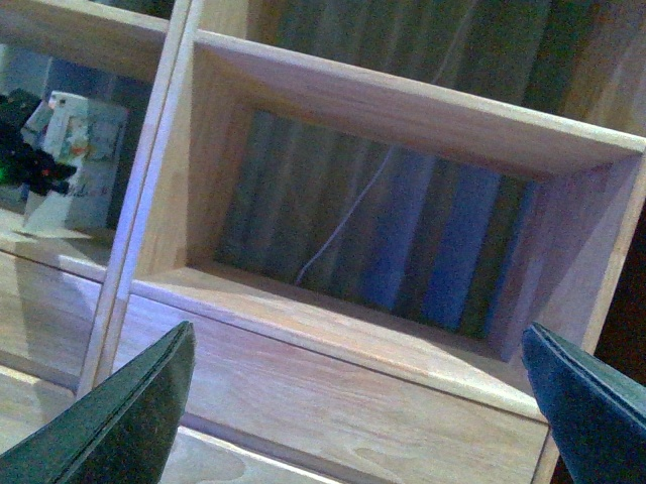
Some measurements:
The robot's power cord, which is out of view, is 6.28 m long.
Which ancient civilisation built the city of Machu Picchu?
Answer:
Machu Picchu was built by the Inca civilisation.
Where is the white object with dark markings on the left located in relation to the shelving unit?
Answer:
On a shelf of the unit.
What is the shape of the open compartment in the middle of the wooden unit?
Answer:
The open compartment is rectangular.
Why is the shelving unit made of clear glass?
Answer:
It is not glass; it appears wooden.
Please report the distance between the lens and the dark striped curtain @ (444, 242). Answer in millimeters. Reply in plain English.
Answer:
The dark striped curtain @ (444, 242) sits about 878 millimeters away.
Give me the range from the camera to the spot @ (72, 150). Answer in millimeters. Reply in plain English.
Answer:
Depth: 655 millimeters.
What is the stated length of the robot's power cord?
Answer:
6.28 m
